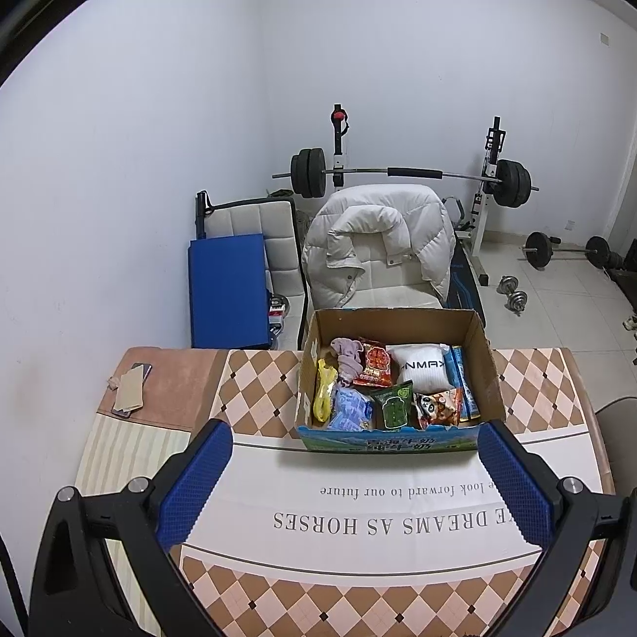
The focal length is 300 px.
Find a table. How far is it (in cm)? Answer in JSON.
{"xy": [263, 392], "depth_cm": 59.0}
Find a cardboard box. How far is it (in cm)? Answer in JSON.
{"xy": [491, 373], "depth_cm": 48.9}
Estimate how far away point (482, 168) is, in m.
1.773
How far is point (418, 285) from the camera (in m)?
1.217
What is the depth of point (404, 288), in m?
1.223
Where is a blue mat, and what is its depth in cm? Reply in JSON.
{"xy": [227, 289], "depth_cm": 100.6}
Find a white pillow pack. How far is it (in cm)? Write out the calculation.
Pixel: (420, 375)
Edges: (417, 344), (423, 394)
Span in pixels = √((423 − 417)² + (394 − 344)²) = 50 px
Physical span ≈ 9.8 cm
Depth = focal length × physical span / span in pixels = 300 × 9.8 / 50 = 58.8 cm
